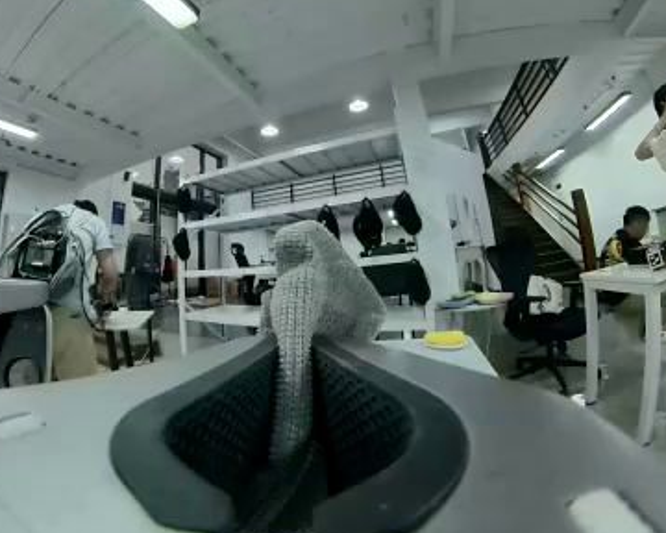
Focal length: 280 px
Point (x=241, y=30) and point (x=309, y=247): which of them is farther from the lens? Answer in a sentence.

The more distant is point (x=241, y=30).

Not the pixel distance, the real one: how far is point (x=533, y=49) from point (x=265, y=71)? Answer in a sentence.

I'd say 264 cm.

If I'm looking through this camera, how far away is point (x=171, y=265)? Tell me briefly.

533 cm from the camera.

How do point (x=265, y=71) and point (x=411, y=167) compare, which is closer to the camera? Answer in a sentence.

Point (x=411, y=167) is nearer the lens.

Estimate the camera's range to point (x=289, y=174). Tell me briefly.

Maybe 242 cm.

Depth to point (x=533, y=49), please. Answer in a sentence.

Point (x=533, y=49) sits about 185 cm away.

